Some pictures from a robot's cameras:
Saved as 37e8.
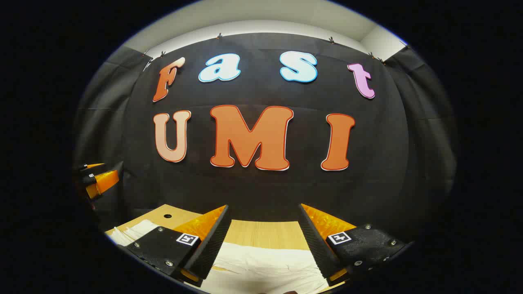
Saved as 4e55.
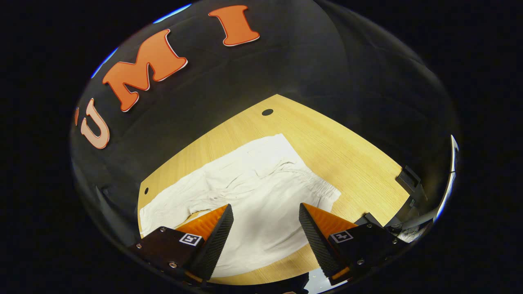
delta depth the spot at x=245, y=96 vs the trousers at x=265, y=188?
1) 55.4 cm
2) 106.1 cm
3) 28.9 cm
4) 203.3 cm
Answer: 3)
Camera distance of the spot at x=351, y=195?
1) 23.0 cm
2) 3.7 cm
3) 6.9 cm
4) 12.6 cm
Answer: 1)
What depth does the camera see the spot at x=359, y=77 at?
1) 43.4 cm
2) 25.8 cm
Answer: 1)
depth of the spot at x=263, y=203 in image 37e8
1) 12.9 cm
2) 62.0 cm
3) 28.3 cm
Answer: 2)
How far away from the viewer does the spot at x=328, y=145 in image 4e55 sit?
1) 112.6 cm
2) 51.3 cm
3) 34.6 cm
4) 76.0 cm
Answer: 3)
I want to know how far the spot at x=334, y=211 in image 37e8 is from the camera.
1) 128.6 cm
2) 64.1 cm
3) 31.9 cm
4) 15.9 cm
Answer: 2)
